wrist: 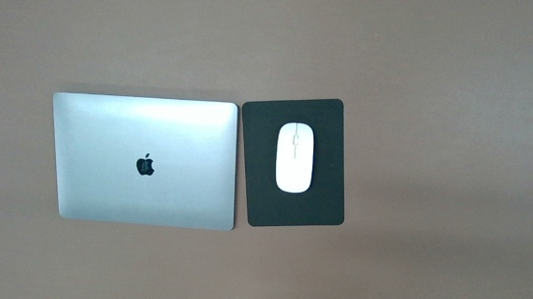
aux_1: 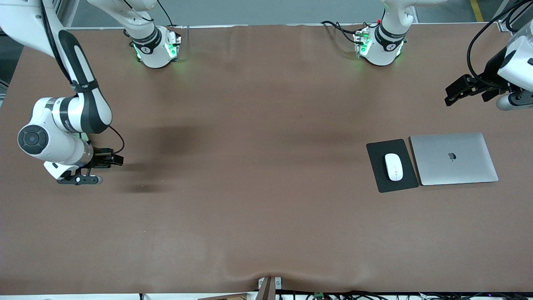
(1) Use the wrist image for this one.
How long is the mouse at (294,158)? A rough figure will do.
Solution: 11 cm.
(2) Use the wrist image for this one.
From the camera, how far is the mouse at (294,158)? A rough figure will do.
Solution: 58 cm.
